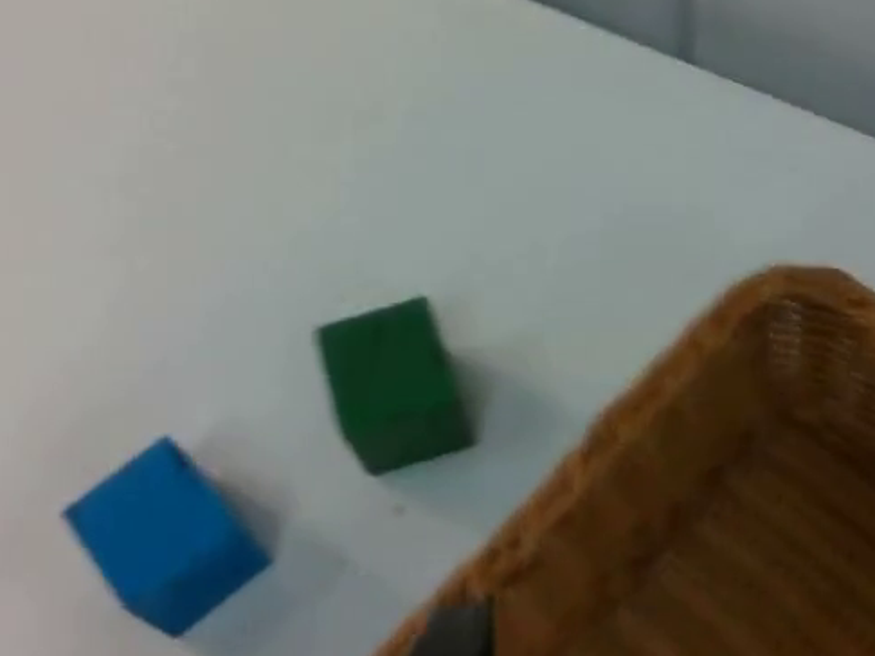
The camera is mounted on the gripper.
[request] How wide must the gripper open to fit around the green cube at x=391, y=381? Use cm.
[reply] 4.9
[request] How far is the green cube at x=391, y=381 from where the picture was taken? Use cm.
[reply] 42.8
